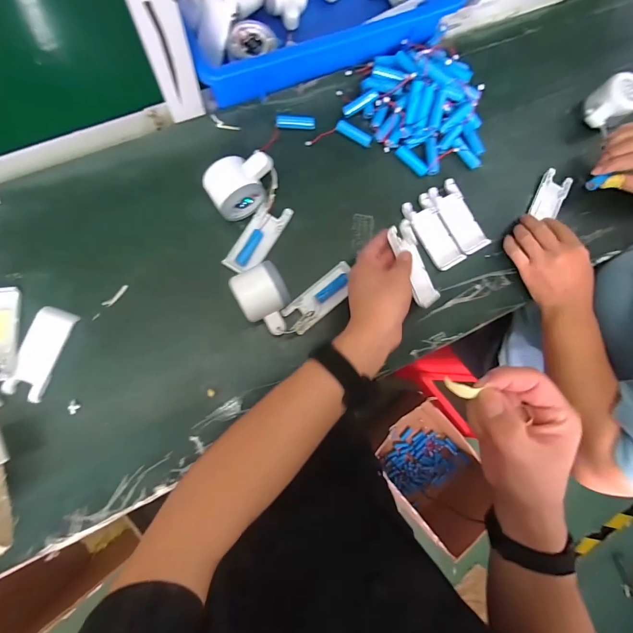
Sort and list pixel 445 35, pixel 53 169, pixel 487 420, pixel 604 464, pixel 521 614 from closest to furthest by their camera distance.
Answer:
1. pixel 487 420
2. pixel 521 614
3. pixel 604 464
4. pixel 53 169
5. pixel 445 35

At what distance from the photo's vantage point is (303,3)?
18.30 inches

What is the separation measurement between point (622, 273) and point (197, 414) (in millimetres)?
580

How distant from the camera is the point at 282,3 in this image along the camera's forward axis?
457 mm

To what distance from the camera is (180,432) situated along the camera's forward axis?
405 millimetres

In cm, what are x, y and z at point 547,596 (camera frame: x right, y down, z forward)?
(22.8, 27.5, 33.9)

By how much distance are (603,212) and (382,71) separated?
16.27 inches

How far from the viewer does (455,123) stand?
19.02 inches

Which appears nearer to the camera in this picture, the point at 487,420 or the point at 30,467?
the point at 487,420

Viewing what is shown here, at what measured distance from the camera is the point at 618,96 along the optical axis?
500mm

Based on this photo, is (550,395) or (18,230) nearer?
(550,395)

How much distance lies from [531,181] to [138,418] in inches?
25.21

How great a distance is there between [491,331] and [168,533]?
2.061 feet

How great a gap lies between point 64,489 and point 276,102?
0.54m

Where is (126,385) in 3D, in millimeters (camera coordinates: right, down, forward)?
(-227, 82, 409)

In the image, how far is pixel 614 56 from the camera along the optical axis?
613 millimetres

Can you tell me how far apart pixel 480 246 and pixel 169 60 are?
0.43 m

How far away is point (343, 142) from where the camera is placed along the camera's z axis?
0.47 metres

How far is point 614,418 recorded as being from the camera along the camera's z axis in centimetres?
38.3

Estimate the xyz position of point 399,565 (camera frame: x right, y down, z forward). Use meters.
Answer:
(0.077, 0.230, 0.319)

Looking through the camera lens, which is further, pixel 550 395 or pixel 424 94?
pixel 424 94

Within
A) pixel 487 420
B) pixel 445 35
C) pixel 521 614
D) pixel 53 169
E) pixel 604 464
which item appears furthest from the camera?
pixel 445 35

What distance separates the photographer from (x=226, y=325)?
43.1 cm
